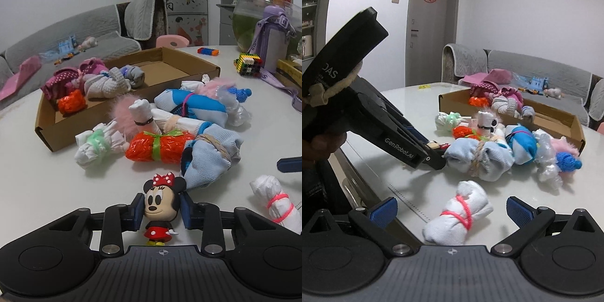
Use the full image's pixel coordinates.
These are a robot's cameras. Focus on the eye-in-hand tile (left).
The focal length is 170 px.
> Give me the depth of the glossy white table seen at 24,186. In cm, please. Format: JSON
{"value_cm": 21.2}
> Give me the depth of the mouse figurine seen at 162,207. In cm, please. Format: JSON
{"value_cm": 12.7}
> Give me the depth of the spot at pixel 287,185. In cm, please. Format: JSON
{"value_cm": 15.8}
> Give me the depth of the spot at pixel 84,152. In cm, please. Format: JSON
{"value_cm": 19.0}
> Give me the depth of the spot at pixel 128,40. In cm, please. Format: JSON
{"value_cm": 112.4}
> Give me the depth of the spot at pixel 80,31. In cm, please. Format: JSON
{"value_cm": 124.7}
